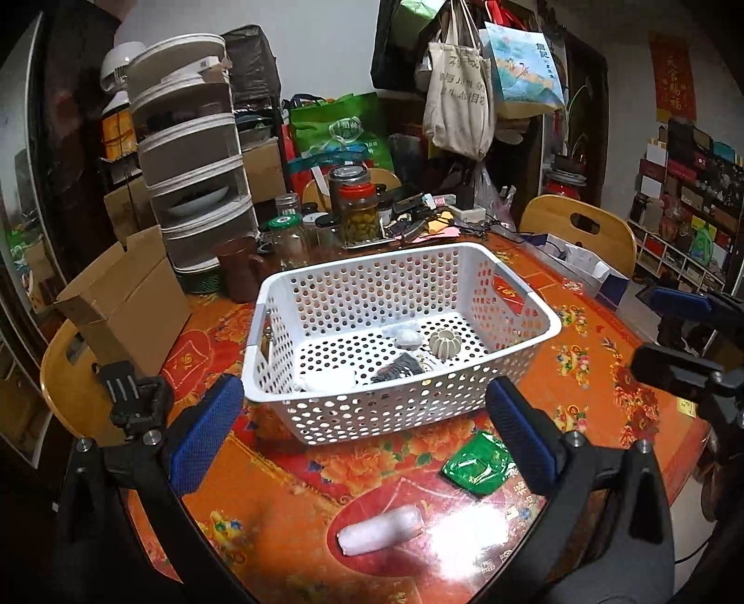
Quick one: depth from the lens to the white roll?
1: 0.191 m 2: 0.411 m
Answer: 1: 0.191 m
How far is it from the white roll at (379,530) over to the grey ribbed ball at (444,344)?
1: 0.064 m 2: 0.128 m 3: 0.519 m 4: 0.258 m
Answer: 4: 0.258 m
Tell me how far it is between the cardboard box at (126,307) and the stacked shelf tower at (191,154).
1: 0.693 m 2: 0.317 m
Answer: 2: 0.317 m
